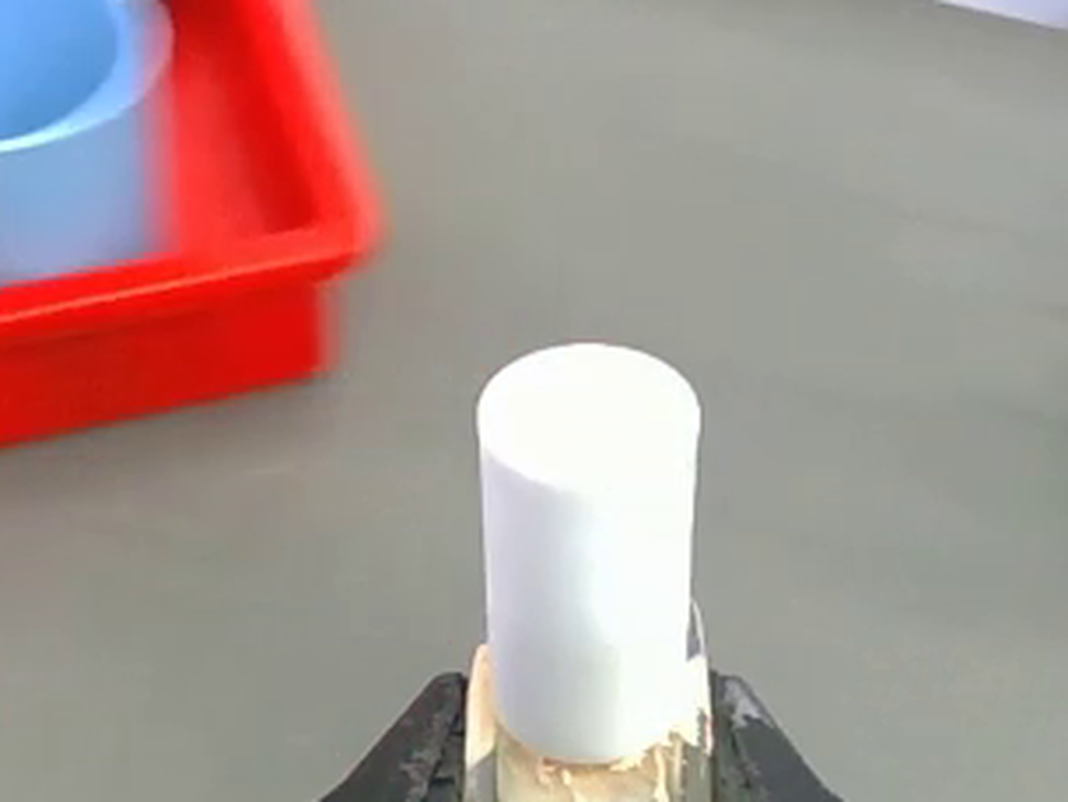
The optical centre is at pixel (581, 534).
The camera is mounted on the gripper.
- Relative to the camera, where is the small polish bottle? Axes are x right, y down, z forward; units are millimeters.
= (1, 12, 103)
